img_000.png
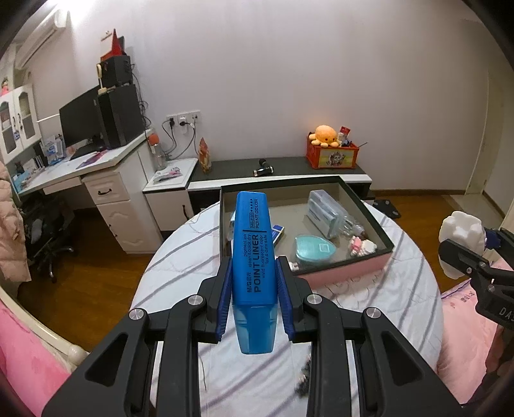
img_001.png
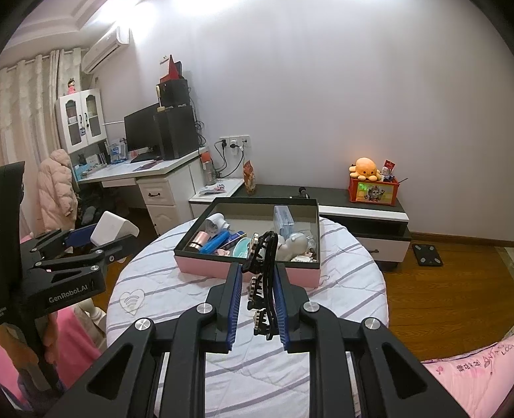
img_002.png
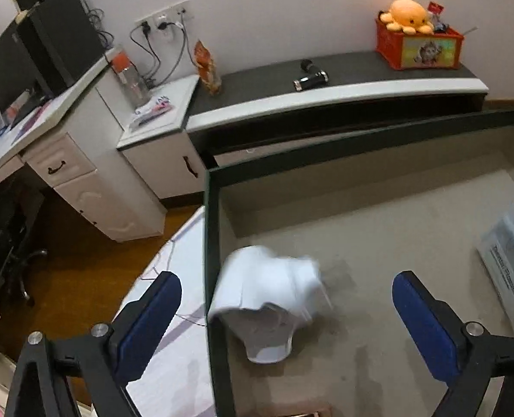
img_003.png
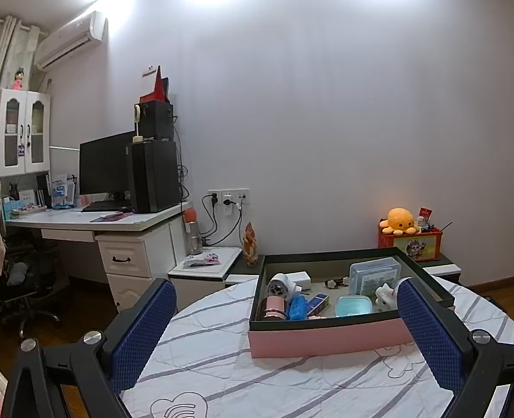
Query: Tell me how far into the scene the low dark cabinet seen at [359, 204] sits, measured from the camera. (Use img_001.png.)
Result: The camera is 1.19 m from the low dark cabinet seen at [359, 204].
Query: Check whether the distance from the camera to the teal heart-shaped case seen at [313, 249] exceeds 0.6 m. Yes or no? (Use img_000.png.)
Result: No
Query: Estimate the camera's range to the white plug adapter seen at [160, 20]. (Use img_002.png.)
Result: 0.83 m from the camera.
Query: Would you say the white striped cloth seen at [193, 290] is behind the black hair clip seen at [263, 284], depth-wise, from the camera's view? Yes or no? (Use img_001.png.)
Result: Yes
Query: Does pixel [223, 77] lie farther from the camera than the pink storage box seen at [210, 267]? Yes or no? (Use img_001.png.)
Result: Yes
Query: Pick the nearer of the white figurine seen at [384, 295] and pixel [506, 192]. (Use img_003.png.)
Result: The white figurine seen at [384, 295], by the look of it.
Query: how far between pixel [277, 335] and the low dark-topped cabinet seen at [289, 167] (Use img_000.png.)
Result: My estimate is 1.15 m.
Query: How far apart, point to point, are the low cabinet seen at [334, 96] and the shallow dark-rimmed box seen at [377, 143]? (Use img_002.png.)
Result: I get 0.71 m.
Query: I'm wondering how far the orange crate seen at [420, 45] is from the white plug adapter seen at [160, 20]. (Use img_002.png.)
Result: They're about 1.02 m apart.
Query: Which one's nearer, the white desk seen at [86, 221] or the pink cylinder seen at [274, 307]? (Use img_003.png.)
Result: Pretty sure it's the pink cylinder.
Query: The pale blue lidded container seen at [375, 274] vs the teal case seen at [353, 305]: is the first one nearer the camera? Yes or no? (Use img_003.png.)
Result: No
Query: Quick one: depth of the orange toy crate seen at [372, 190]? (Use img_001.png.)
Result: Depth: 1.14 m.
